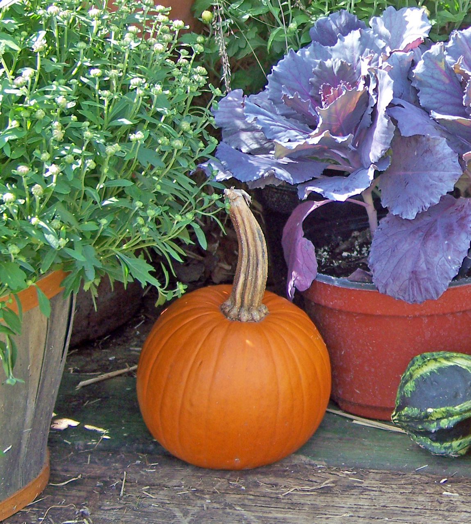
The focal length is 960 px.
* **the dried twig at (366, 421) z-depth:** 37.7 in
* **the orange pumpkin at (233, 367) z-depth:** 33.7 in
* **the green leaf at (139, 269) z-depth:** 30.3 in
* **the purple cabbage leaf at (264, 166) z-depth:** 35.0 in
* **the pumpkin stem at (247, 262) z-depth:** 35.0 in
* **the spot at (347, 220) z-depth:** 40.7 in
